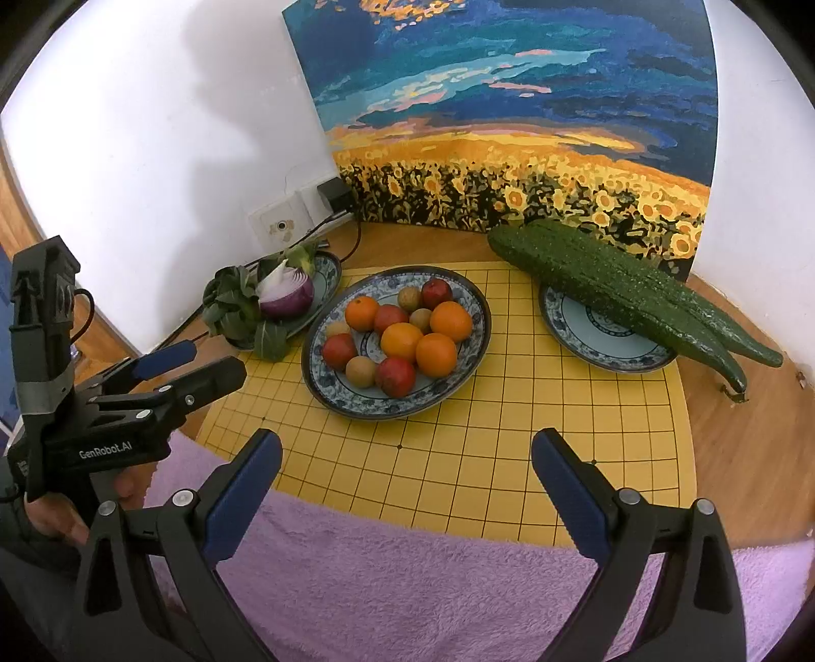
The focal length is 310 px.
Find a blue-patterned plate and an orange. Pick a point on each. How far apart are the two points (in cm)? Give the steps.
Blue-patterned plate: pixel (329, 385), depth ≈ 26.8 cm
Orange: pixel (437, 352), depth ≈ 23.4 cm
Gap across the image ≈ 9.6 cm
Depth gap = 26.8 − 23.4 = 3.4 cm
Total distance = √(gap across the image² + depth gap²) = √(9.6² + 3.4²) = 10.2 cm
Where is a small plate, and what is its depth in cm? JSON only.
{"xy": [609, 346], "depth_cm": 22.4}
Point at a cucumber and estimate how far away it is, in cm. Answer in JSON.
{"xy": [584, 274], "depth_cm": 22.3}
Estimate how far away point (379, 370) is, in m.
0.239
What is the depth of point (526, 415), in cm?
21.6
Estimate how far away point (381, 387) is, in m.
0.239
